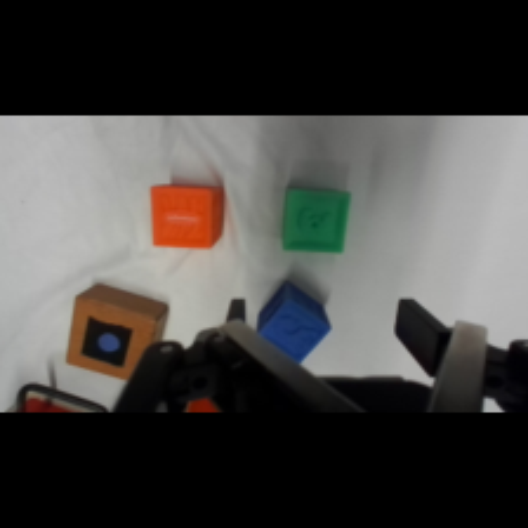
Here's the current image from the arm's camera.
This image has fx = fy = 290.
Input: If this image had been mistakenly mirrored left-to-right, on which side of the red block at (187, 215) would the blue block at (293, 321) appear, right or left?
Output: left
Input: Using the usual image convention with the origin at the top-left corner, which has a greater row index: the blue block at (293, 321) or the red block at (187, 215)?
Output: the blue block
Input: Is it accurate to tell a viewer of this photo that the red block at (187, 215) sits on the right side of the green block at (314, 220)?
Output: no
